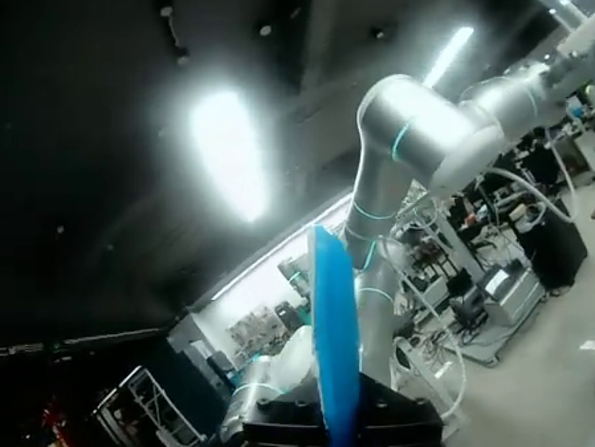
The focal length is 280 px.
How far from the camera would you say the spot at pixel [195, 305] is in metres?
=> 4.19
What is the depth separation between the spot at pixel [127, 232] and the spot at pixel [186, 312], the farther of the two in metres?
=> 1.86
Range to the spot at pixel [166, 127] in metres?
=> 1.79
